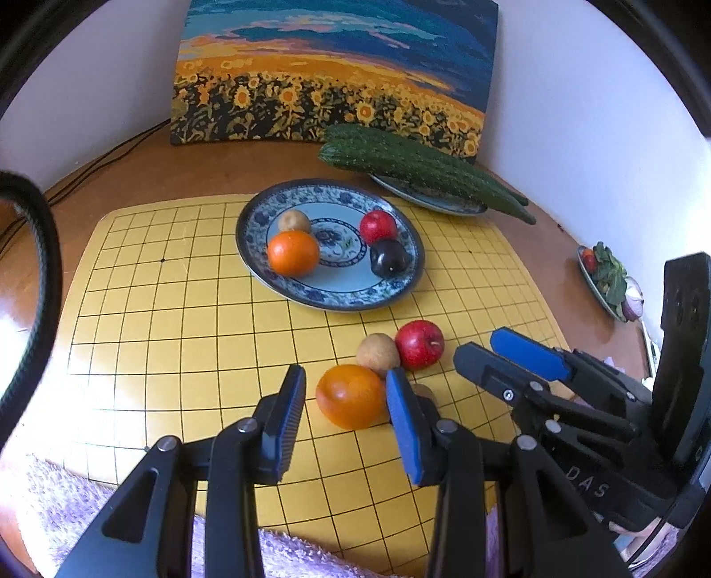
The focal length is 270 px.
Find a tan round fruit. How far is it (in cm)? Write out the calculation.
Position in the image: (292, 219)
Endpoints: (278, 220), (310, 221)
Span in the image = √((310 - 278)² + (221 - 220)²) = 32 px
Real span ≈ 2.3 cm
Distance = focal length × real span / span in the image = 270 × 2.3 / 32 = 19.4 cm
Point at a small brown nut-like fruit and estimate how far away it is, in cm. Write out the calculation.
Position in the image: (376, 354)
Endpoints: (360, 343), (399, 364)
Span in the image = √((399 - 360)² + (364 - 343)²) = 44 px
Real span ≈ 2.5 cm
Distance = focal length × real span / span in the image = 270 × 2.5 / 44 = 15.3 cm
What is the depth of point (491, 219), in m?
0.319
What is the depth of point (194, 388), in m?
0.130
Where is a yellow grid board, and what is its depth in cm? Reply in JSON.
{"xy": [173, 342], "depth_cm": 14.1}
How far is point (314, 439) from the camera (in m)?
0.131
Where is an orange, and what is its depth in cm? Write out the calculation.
Position in the image: (292, 251)
Endpoints: (267, 253), (319, 253)
Span in the image = 319 - 267 = 52 px
Real span ≈ 3.3 cm
Distance = focal length × real span / span in the image = 270 × 3.3 / 52 = 17.1 cm
